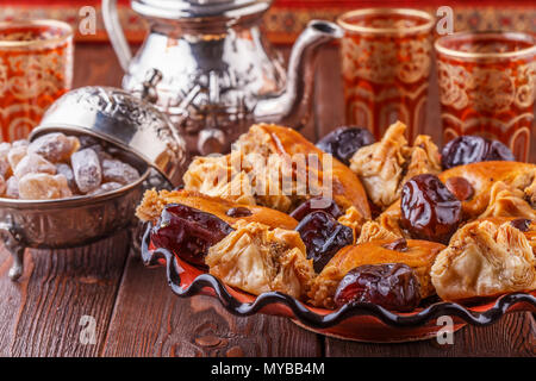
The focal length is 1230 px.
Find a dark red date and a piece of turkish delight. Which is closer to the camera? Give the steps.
Dark red date: at (380, 287), depth ≈ 52.5 cm
Piece of turkish delight: at (43, 187), depth ≈ 62.9 cm
Compare the depths: 52.5 < 62.9
Closer to the camera: dark red date
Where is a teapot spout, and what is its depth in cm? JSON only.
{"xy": [298, 77], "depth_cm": 78.2}
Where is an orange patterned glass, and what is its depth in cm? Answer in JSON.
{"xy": [386, 67], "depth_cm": 80.2}
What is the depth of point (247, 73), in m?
0.780
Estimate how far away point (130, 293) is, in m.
0.636
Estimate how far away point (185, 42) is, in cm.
77.6
